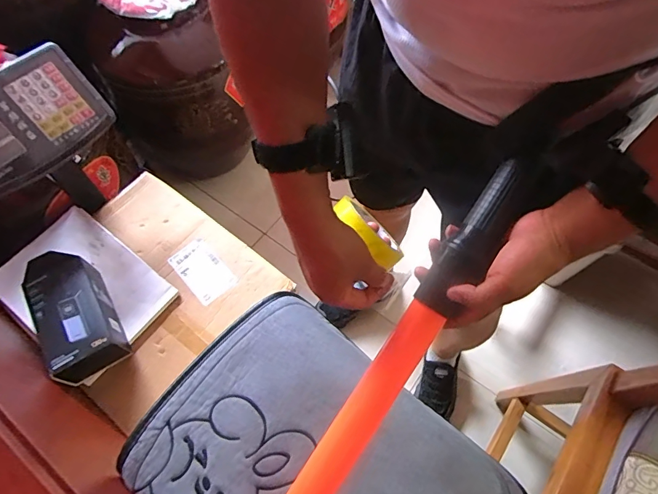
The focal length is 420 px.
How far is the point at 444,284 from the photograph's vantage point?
0.41 metres

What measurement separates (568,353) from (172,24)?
1.24 meters

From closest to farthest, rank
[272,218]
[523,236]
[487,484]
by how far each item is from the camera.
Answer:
[523,236]
[487,484]
[272,218]

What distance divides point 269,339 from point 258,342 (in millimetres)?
14

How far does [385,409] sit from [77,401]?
0.52 metres

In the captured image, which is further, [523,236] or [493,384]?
[493,384]

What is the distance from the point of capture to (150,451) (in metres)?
0.49

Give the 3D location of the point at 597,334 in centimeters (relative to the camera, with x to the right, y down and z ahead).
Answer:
(71.1, 23.2, 111.2)

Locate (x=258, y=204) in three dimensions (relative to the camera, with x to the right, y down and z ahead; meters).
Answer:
(-0.214, -0.130, 1.282)

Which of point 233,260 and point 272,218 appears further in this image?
point 272,218

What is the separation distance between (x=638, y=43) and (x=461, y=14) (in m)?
0.13

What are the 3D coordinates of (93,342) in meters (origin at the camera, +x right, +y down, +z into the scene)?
(-0.355, 0.144, 0.636)

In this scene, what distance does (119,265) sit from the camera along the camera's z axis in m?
0.78

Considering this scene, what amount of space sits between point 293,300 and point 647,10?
0.49 metres

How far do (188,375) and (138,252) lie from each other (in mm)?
357

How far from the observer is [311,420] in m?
0.52

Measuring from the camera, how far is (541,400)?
837 mm

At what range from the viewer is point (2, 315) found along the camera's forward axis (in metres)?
0.74

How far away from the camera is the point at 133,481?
18.98 inches

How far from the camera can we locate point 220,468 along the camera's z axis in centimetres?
48.8

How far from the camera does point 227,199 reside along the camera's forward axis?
1.28 meters

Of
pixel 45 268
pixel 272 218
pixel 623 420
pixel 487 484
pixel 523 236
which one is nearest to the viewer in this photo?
pixel 523 236
